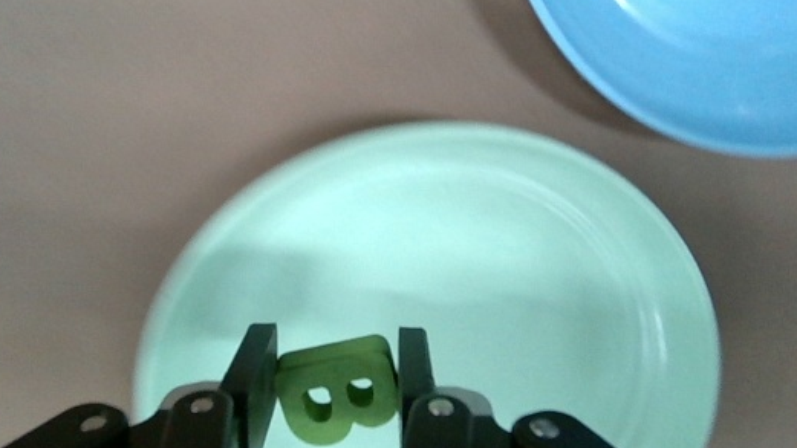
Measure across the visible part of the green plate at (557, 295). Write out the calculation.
Actual size: about 18.5 cm
Edge pixels: (184, 253), (716, 326)
Apparent size = sqrt((716 - 184)^2 + (326 - 253)^2) = 537 px
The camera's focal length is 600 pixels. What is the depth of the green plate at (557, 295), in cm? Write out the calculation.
Distance = focal length * actual size / apparent size = 600 * 18.5 / 537 = 20.7 cm
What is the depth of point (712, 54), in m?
0.20
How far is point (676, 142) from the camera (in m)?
0.22
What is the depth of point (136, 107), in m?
0.20
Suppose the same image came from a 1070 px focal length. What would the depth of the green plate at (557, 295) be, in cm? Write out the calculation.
Distance = focal length * actual size / apparent size = 1070 * 18.5 / 537 = 36.9 cm
